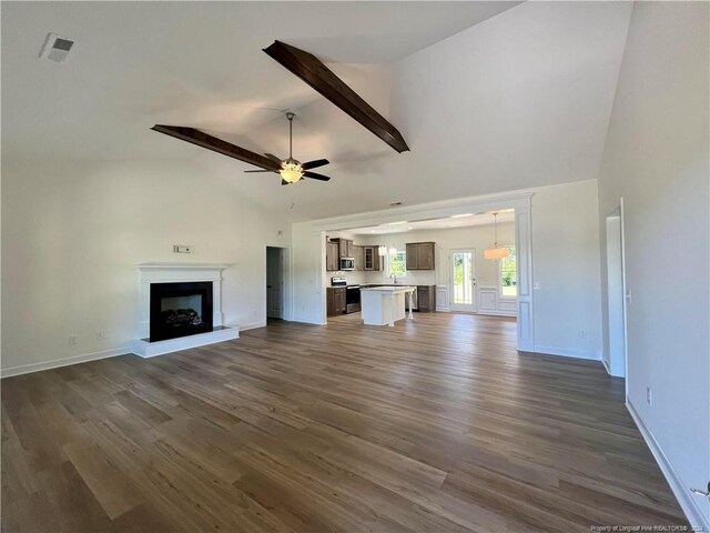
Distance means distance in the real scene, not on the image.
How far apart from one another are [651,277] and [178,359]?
5.92 meters

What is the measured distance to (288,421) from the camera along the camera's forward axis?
2797 mm

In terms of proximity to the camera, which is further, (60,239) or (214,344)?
(214,344)

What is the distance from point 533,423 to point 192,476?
2.81 metres

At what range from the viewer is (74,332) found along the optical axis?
467 centimetres

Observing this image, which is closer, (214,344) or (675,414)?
(675,414)

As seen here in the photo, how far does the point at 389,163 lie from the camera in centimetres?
510

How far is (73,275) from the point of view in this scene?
4656 millimetres

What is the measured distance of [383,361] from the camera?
15.1ft

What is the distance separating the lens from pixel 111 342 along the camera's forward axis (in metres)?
5.07

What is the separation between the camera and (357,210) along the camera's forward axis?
7.00 metres

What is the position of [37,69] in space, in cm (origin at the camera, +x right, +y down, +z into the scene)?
(-275, -171, 256)

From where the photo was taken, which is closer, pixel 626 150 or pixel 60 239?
pixel 626 150

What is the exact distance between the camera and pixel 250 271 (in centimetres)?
730

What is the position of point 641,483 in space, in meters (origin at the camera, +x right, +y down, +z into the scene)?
(1.85, 1.40, 1.90)

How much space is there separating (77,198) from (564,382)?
295 inches

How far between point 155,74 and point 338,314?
7788 mm

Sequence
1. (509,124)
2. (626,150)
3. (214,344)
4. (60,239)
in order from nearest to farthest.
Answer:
(626,150) < (509,124) < (60,239) < (214,344)

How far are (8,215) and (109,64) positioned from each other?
3.15 meters

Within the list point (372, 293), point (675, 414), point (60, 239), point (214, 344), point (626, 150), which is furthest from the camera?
point (372, 293)

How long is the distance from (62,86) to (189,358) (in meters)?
3.83

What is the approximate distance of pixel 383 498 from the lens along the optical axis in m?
1.83

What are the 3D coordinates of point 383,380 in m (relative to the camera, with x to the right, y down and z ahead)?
(0.36, 1.47, 3.81)
